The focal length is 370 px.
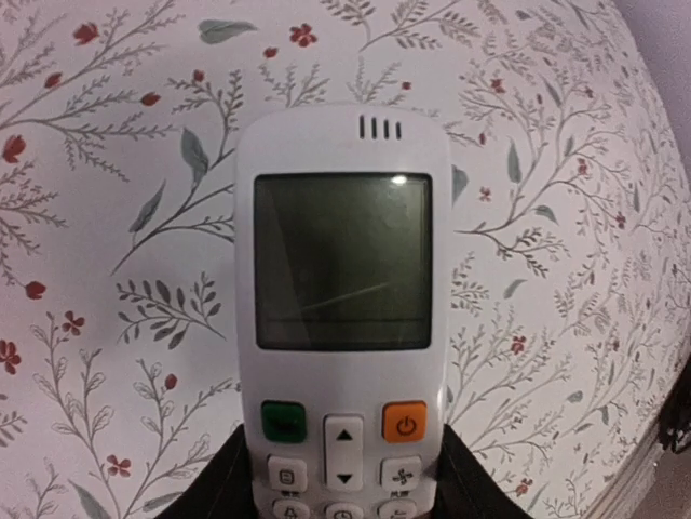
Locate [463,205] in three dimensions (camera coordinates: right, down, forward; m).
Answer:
(0.073, -0.029, 0.213)

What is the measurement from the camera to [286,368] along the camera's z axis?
0.071 m

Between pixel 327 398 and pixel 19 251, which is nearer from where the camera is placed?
pixel 327 398

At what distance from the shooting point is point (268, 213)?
70 millimetres

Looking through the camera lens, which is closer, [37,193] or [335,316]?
[335,316]

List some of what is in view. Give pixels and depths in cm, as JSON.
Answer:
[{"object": "white remote control", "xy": [342, 314], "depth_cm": 7.0}]

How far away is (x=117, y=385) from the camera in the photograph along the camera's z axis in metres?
0.146

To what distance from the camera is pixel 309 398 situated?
2.77 inches

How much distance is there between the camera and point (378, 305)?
7.0cm

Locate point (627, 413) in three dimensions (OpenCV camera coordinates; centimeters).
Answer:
(29.8, 16.6, 28.0)

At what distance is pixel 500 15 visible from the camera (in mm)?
243

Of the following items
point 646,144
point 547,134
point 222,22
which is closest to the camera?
point 222,22

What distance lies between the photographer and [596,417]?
25.7cm

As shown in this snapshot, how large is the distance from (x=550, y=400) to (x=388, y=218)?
9.88 inches

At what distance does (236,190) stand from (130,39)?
0.163m

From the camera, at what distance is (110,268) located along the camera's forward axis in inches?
5.88

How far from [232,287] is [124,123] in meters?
0.099

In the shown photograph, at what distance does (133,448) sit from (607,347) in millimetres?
360
